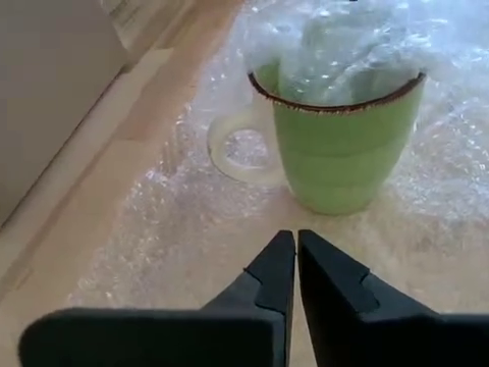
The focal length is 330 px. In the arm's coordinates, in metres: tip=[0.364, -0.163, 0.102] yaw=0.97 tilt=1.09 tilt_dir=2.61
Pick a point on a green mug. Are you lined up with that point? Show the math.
Green mug: pixel (343, 138)
Where the gripper would land, going straight down: (296, 338)
Error right in the image ≈ 0.031 m
Error up in the image ≈ 0.060 m
Image right, in the arm's axes = (cos(yaw), sin(yaw)) = (cos(0.97), sin(0.97)) = (0.565, 0.825)
Image up, in the arm's axes = (-sin(yaw), cos(yaw)) = (-0.825, 0.565)
Move = error right × image right + error up × image up = 0.031 × (0.565, 0.825) + 0.060 × (-0.825, 0.565) = (-0.032, 0.059) m
Goal = tip + move = (0.364, -0.163) + (-0.032, 0.059) = (0.332, -0.104) m
Length of the move = √((-0.032)² + 0.059²) = 0.067 m
Lined up (within 0.02 m)? 0.067 ≥ 0.02, so no
